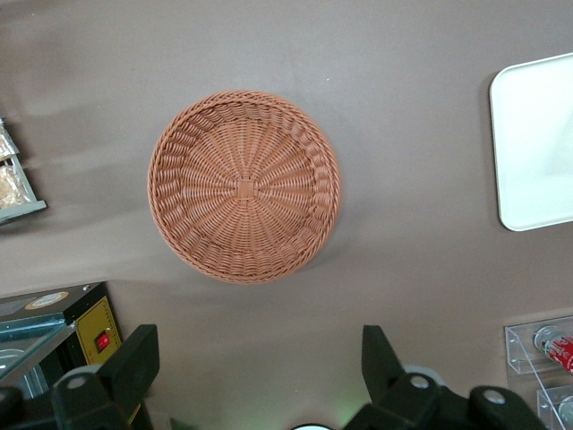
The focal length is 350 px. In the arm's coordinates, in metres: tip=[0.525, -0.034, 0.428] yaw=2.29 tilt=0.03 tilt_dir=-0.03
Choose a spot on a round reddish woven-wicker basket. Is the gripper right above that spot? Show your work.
Round reddish woven-wicker basket: at (243, 185)
Going straight down, the gripper lands at: (284, 204)
Gap right in the picture ~ -0.066 m
Gap up in the picture ~ 0.032 m
Picture right, in the arm's axes = (cos(yaw), sin(yaw)) = (cos(2.29), sin(2.29)) = (-0.659, 0.752)
Picture up, in the arm's axes = (-sin(yaw), cos(yaw)) = (-0.752, -0.659)
Move = gap right * picture right + gap up * picture up = -0.066 * (-0.659, 0.752) + 0.032 * (-0.752, -0.659) = (0.019, -0.071) m
New position = tip + move = (0.525, -0.034) + (0.019, -0.071) = (0.544, -0.105) m
Distance to move = sqrt(0.019**2 + (-0.071)**2) = 0.073 m
Lined up (within 0.02 m)? 0.073 >= 0.02, so no
